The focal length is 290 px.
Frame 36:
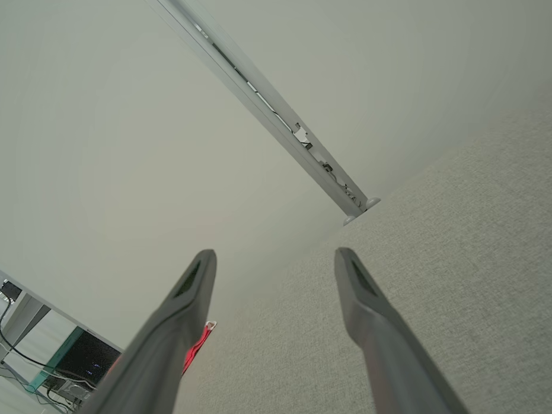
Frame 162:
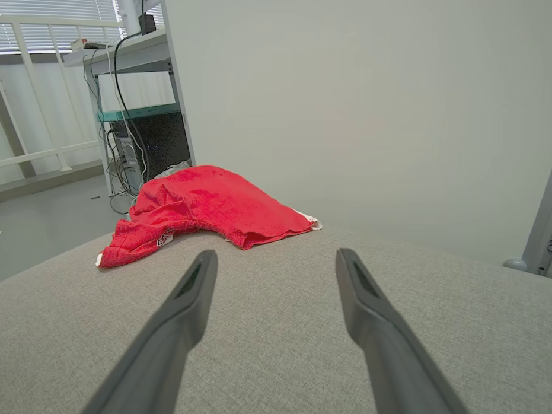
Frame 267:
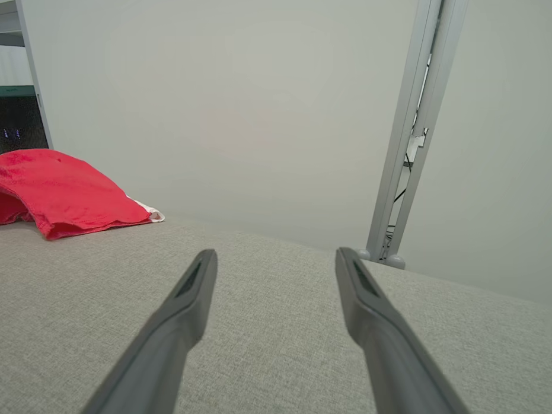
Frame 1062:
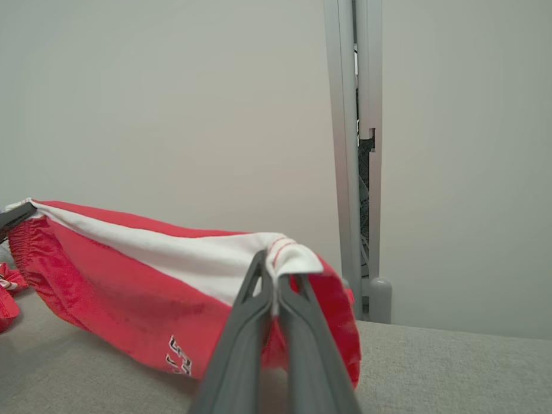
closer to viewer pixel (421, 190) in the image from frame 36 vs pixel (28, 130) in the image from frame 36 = pixel (421, 190) in the image from frame 36
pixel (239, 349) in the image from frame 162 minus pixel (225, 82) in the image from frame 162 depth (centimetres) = -62
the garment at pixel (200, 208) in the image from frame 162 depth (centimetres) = 45
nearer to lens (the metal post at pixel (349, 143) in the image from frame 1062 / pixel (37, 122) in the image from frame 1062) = metal post at pixel (349, 143) in the image from frame 1062
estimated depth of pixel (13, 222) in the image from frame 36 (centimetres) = 86
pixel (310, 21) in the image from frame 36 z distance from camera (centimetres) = 59
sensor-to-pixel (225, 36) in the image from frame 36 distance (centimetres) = 62
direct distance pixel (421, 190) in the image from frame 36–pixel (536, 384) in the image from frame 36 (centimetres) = 26
